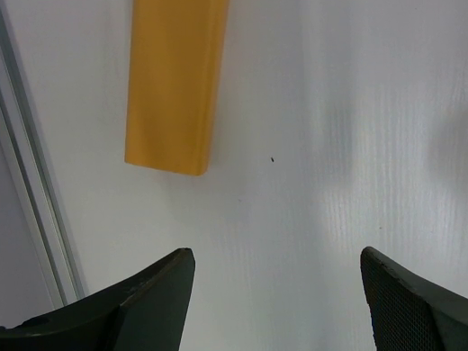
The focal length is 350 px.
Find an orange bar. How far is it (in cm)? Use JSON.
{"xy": [173, 79], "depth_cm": 20.4}
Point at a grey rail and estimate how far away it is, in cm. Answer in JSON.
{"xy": [25, 174], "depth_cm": 25.7}
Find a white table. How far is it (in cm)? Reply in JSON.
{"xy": [339, 129], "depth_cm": 23.2}
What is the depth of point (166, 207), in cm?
25.7
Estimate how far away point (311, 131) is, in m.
0.23
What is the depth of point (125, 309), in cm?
8.5
